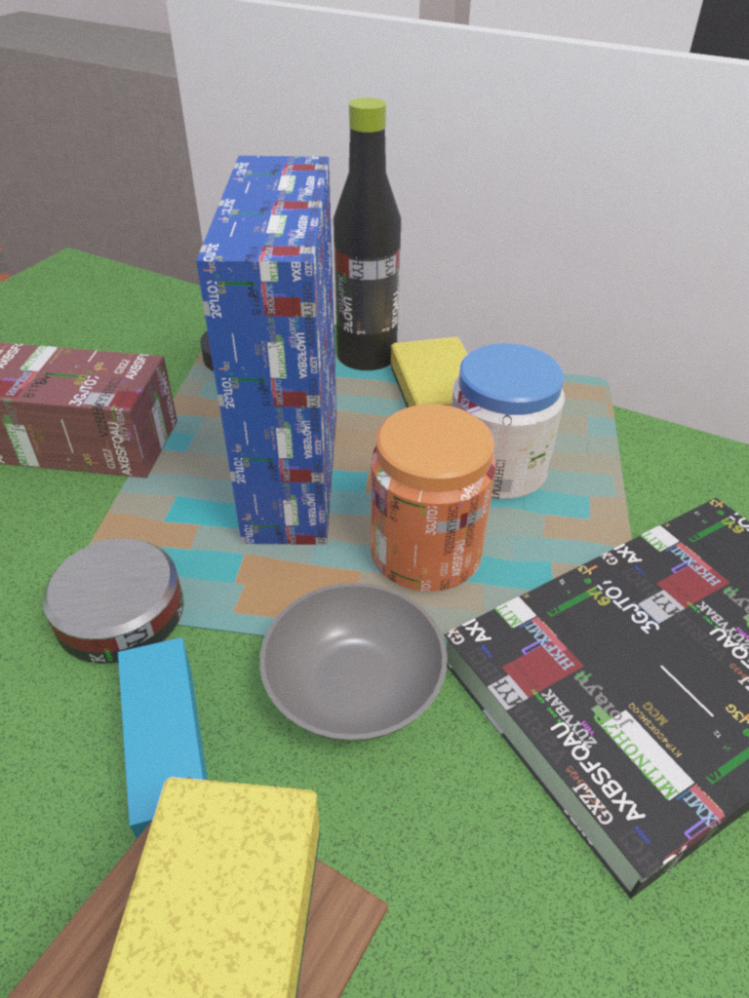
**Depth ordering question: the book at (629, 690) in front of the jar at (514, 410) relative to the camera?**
Yes.

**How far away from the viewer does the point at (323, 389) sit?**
Approx. 19.8 inches.

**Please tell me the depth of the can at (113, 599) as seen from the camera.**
Approx. 18.9 inches.

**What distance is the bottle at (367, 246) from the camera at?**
Approx. 25.5 inches.

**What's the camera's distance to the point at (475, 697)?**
Approx. 18.5 inches.

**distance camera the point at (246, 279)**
Approx. 16.4 inches.

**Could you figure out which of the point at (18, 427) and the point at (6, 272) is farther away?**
The point at (6, 272).

